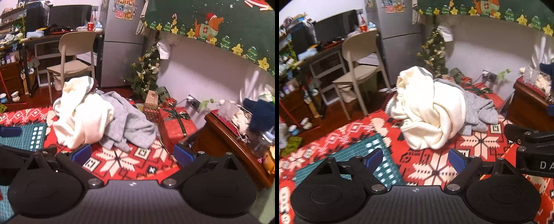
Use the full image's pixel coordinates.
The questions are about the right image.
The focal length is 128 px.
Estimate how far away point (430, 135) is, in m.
0.247
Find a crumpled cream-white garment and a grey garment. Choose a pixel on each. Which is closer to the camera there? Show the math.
Crumpled cream-white garment: at (430, 114), depth ≈ 23.5 cm
Grey garment: at (478, 110), depth ≈ 31.3 cm
Depths: 23.5 < 31.3
Closer to the camera: crumpled cream-white garment
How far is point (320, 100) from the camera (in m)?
1.291
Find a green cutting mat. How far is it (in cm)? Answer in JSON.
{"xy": [386, 165], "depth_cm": 24.9}
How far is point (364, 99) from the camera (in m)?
1.386
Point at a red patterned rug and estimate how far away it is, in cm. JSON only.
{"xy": [482, 143], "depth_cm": 26.3}
